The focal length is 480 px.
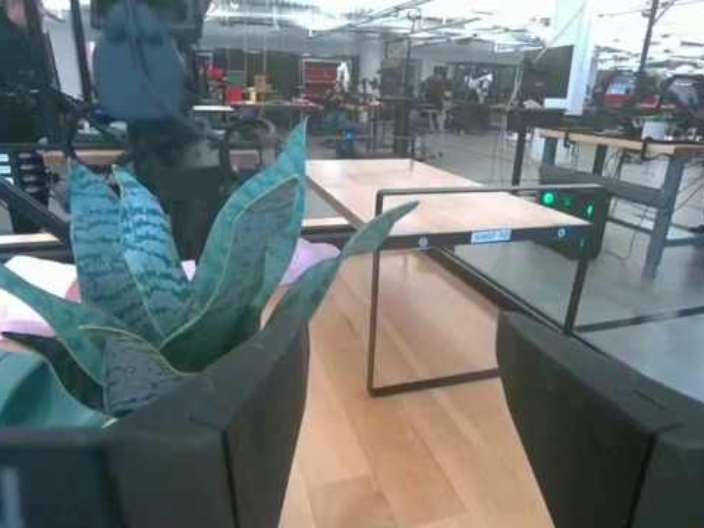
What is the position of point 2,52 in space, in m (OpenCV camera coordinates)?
(-1.327, -0.804, 1.806)

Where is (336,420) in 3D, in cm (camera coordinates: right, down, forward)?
(-1.2, 12.5, 38.1)

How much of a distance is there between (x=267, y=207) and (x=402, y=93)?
4142 millimetres

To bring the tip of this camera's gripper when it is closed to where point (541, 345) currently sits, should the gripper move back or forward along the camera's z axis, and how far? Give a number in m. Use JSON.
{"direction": "back", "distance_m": 0.023}

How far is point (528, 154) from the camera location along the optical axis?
12.198ft

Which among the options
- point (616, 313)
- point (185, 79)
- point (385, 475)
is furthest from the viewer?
point (616, 313)

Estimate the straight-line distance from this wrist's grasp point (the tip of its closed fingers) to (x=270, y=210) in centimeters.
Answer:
7.4

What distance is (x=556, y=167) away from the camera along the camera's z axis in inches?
141.79

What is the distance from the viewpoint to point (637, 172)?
357.5cm

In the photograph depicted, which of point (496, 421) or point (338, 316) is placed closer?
point (496, 421)

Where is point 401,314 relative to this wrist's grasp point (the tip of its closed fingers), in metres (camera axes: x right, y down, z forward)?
(0.046, 0.041, 0.453)

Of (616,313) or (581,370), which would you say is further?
(616,313)

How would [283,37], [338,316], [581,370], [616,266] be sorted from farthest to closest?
[283,37], [616,266], [338,316], [581,370]

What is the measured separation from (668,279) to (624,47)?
178.5 cm

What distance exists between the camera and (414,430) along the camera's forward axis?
1.220 feet

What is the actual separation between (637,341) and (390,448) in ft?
8.061

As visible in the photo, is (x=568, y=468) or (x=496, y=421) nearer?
(x=568, y=468)

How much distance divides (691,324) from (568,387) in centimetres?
304.8

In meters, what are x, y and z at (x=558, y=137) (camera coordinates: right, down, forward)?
(1.454, -0.895, 3.325)

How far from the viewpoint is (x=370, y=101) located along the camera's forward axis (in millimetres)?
4022

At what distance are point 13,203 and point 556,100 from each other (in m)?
3.612

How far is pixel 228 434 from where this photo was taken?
0.061 meters

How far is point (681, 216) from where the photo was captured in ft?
11.420

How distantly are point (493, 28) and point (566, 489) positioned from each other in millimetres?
4434

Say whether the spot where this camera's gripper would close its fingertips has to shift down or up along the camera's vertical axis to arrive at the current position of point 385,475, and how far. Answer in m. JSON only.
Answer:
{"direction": "down", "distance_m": 0.128}

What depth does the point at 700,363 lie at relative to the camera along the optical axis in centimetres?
215.8

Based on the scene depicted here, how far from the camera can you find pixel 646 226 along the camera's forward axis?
3415 mm
